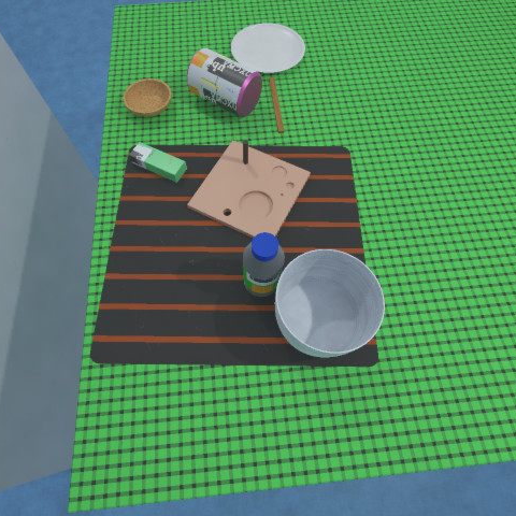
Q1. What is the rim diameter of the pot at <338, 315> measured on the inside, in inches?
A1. About 4.6 inches

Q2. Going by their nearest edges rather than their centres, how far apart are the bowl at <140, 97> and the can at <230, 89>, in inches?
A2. About 1.2 inches

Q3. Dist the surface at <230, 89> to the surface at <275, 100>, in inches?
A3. About 4.0 inches

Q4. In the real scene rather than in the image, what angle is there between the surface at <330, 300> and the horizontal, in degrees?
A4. About 0 degrees

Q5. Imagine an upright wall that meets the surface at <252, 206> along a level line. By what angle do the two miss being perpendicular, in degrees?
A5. About 0 degrees

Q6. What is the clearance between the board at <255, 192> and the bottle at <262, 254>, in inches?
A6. About 1.1 inches

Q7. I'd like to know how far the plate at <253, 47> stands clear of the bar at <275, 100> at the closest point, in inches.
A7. About 0.3 inches

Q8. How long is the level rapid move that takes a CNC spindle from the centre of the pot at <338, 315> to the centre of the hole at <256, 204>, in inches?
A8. About 7.4 inches

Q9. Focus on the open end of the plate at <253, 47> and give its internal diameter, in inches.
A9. About 5.3 inches

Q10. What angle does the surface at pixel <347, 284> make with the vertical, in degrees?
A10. About 9 degrees

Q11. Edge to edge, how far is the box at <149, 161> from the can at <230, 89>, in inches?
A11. About 4.8 inches

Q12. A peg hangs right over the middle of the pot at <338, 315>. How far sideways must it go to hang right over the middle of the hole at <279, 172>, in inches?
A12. About 9.2 inches

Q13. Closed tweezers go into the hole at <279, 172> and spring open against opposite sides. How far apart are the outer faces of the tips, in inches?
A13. About 0.9 inches

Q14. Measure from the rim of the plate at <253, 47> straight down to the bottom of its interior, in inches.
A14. About 0.3 inches

